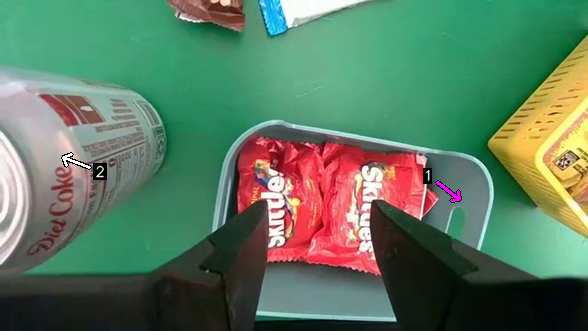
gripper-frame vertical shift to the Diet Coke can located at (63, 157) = up 28 millimeters
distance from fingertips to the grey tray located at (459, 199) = 126 millimeters
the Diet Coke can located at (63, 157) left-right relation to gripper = left
